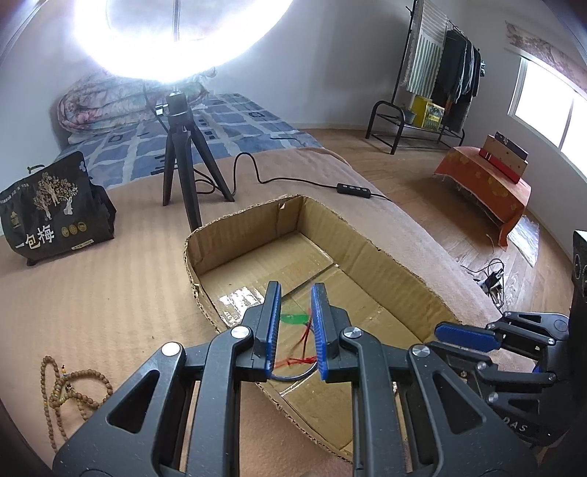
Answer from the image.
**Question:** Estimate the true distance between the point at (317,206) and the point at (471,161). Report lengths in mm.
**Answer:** About 1474 mm

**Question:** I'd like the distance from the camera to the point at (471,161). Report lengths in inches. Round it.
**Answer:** About 44 in

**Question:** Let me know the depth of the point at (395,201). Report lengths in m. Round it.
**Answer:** About 1.09 m

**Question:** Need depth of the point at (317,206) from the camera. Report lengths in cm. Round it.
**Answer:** About 28 cm

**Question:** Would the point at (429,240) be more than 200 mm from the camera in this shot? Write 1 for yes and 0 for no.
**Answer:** 1

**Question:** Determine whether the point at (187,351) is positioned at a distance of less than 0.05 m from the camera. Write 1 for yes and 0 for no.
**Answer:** 0

